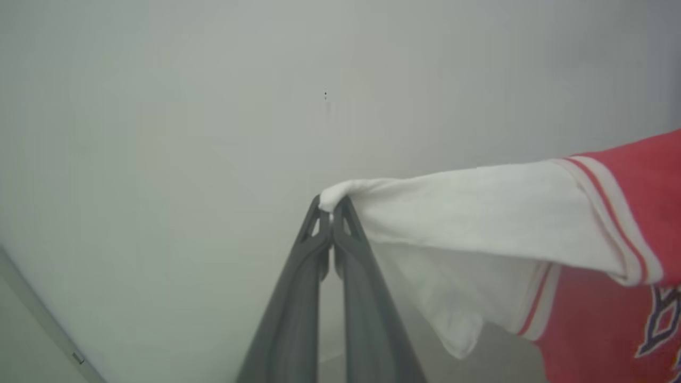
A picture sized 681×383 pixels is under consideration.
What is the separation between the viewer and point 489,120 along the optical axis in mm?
624

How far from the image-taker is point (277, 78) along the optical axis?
1.738 feet

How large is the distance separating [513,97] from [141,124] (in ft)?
2.736

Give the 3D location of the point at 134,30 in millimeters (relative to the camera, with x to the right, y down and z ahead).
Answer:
(-381, -288, 466)

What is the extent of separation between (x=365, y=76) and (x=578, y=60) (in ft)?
1.857

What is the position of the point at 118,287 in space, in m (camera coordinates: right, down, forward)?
(-0.498, 0.236, 0.569)

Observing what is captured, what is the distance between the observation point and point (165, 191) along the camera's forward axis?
0.541 meters

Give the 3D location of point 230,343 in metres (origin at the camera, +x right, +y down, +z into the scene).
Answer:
(-0.273, 0.407, 0.647)

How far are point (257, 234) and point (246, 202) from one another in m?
0.078

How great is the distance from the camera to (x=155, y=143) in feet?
1.700

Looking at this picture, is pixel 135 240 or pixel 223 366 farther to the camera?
pixel 223 366

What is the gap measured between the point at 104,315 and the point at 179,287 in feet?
0.626

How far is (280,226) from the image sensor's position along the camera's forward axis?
23.56 inches

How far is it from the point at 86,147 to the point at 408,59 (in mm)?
687

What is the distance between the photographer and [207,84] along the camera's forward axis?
20.13 inches

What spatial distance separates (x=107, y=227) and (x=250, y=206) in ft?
0.995

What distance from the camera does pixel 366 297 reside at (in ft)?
0.210

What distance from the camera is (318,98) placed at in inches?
21.70

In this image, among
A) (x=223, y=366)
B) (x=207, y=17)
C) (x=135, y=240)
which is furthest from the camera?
(x=223, y=366)

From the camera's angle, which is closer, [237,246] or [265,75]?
[265,75]

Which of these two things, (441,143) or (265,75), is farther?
(441,143)

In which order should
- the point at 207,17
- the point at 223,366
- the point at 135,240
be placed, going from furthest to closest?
the point at 223,366 > the point at 135,240 > the point at 207,17

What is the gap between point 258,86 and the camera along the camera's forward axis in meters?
0.527
